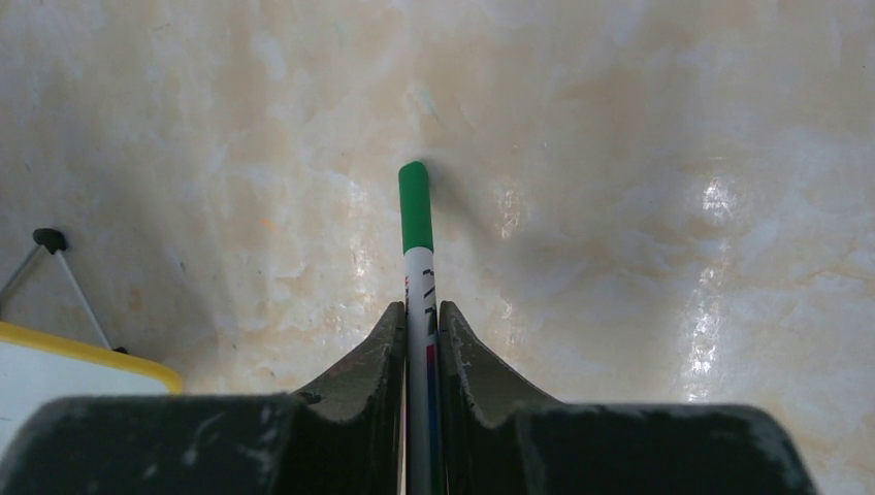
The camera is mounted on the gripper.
Taken left-right from the claw, the green-capped white marker at (x=416, y=232) is located 4 mm left.
The approach-axis offset between the TCP and the green-capped white marker at (x=416, y=232) is 27 mm.
